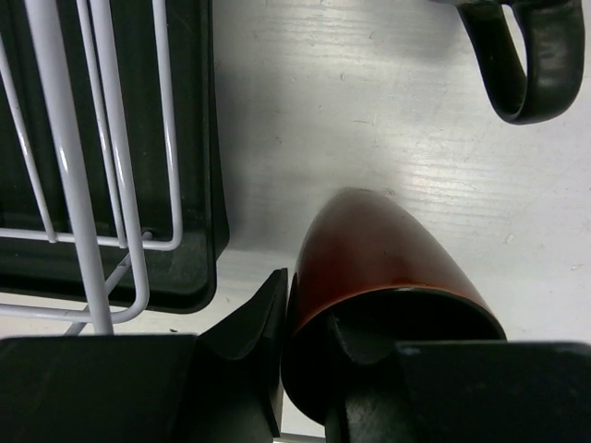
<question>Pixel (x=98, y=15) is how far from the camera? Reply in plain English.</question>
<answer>Maybe 0.076 metres.</answer>
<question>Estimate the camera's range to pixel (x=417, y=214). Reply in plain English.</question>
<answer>The depth is 0.181 metres.</answer>
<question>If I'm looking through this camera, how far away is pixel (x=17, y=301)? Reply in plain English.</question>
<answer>Maybe 0.222 metres.</answer>
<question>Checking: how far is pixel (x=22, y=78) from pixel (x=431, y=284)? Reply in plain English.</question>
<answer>I get 0.155 metres.</answer>
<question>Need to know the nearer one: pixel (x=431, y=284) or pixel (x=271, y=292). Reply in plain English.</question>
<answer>Closer: pixel (x=431, y=284)</answer>
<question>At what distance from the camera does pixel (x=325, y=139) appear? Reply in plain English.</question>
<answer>Approximately 0.169 metres.</answer>
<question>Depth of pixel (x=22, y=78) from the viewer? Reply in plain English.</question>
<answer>Roughly 0.130 metres from the viewpoint.</answer>
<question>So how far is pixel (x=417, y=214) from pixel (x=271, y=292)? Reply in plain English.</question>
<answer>My estimate is 0.097 metres.</answer>
